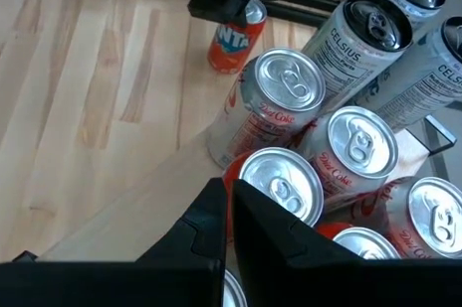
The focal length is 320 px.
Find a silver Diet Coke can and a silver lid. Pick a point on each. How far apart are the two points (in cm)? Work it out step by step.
Silver Diet Coke can: at (348, 147), depth: about 21.4 cm
Silver lid: at (278, 172), depth: about 19.4 cm
Offset in the image plane: about 5.4 cm
Depth offset = 21.4 - 19.4 = 2.0 cm
Distance = sqrt(offset in the image plane^2 + depth offset^2) = sqrt(5.4^2 + 2.0^2) = 5.8 cm
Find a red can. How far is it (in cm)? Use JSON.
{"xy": [236, 39], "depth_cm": 47.0}
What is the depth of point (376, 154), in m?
0.219
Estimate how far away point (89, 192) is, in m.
0.421
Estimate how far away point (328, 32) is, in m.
0.232
